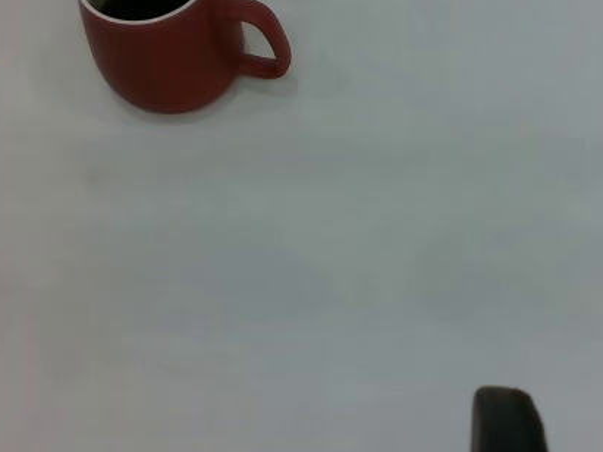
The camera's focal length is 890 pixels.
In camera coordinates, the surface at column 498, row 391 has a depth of 19 in.
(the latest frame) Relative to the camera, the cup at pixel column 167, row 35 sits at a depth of 20 in.
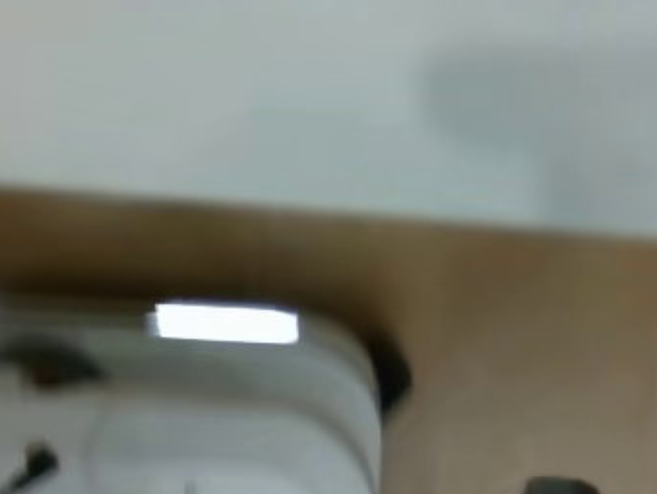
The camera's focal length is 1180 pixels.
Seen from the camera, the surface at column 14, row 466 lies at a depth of 15 in.
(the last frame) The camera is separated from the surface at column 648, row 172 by 15 in.
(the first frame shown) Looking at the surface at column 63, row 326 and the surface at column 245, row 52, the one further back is the surface at column 245, row 52.
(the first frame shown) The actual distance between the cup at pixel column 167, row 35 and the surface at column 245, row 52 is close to 3 in.
